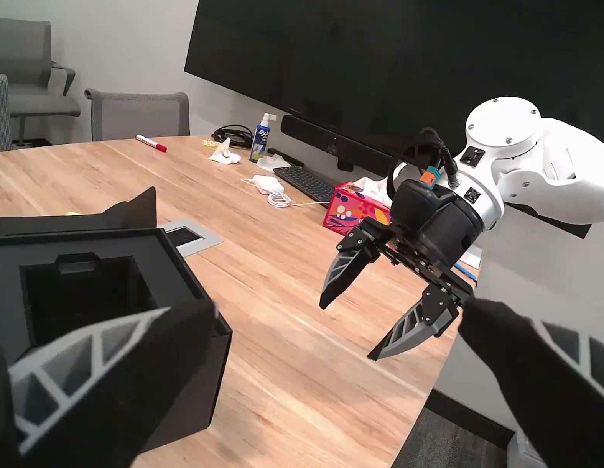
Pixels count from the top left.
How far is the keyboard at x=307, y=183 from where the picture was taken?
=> 132.0 cm
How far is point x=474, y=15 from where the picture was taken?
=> 96.9 cm
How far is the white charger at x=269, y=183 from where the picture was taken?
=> 118.6 cm
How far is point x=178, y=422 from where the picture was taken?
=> 40.1 cm
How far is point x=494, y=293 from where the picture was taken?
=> 128.5 cm
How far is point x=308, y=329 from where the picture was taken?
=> 65.2 cm
